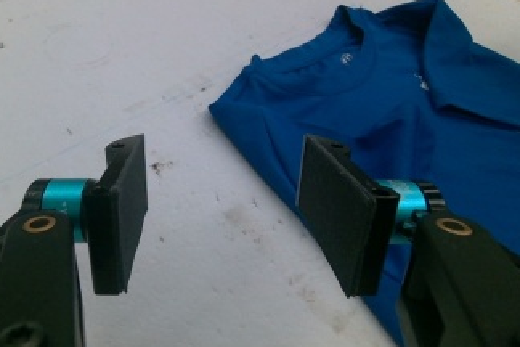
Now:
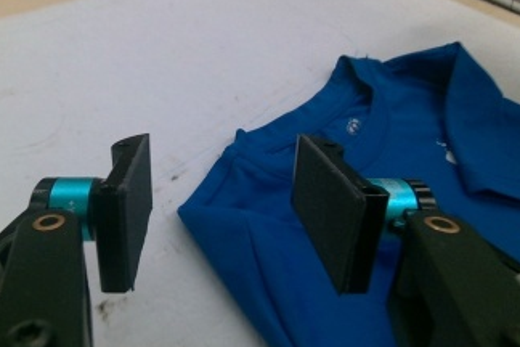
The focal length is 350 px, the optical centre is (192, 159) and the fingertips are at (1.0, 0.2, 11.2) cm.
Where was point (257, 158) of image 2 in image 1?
[269, 74]
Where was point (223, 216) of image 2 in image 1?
[244, 108]
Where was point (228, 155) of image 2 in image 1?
[246, 72]
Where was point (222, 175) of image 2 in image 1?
[241, 86]
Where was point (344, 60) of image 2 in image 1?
[341, 9]
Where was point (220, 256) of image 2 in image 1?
[241, 134]
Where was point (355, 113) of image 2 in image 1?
[348, 50]
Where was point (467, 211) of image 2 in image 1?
[433, 124]
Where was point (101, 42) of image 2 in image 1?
out of view
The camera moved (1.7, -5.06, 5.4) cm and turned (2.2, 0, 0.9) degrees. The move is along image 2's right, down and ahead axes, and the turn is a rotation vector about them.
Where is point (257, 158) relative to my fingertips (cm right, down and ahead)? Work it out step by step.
In image 1: (269, 74)
Lens distortion: small
Corrected for the turn = (269, 74) rotated by (-2.2, 0, -0.9) degrees = (267, 87)
Shift in y = 87 - 158 = -71 px
Pixels from centre = 87 - 159 = -72 px
Depth = (focal length * move down - pixels from centre * move ahead) / shift = (350 * (-5.06) - (-72) * 5.4) / (-71) = (-1771 - (-388.8)) / (-71) = -1382.2 / (-71) = 19.5 cm
Right of the camera = (x - centre x) * depth / focal length = (257 - 192) * 19.5 / 350 = 3.6 cm
Down from the camera = (y - centre y) * depth / focal length = (158 - 159) * 19.5 / 350 = -0.1 cm
Offset = (right, down, depth) - fingertips = (3.6, -0.1, 19.5) - (1.0, 0.2, 11.2) = (2.6, -0.3, 8.3) cm
Would closing now pinch that exact spot? no
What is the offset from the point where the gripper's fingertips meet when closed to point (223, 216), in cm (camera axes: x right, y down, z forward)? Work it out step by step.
In image 1: (244, 108)
Lens distortion: small
Corrected for the turn = (244, 108) rotated by (-2.2, 0, -0.9) degrees = (243, 121)
Shift in y = 121 - 216 = -95 px
Pixels from centre = 121 - 159 = -38 px
Depth = (focal length * move down - pixels from centre * move ahead) / shift = (350 * (-5.06) - (-38) * 5.4) / (-95) = (-1771 - (-205.2)) / (-95) = -1565.8 / (-95) = 16.5 cm
Right of the camera = (x - centre x) * depth / focal length = (223 - 192) * 16.5 / 350 = 1.5 cm
Down from the camera = (y - centre y) * depth / focal length = (216 - 159) * 16.5 / 350 = 2.7 cm
Offset = (right, down, depth) - fingertips = (1.5, 2.7, 16.5) - (1.0, 0.2, 11.2) = (0.5, 2.5, 5.3) cm
Would closing now pinch that exact spot? no
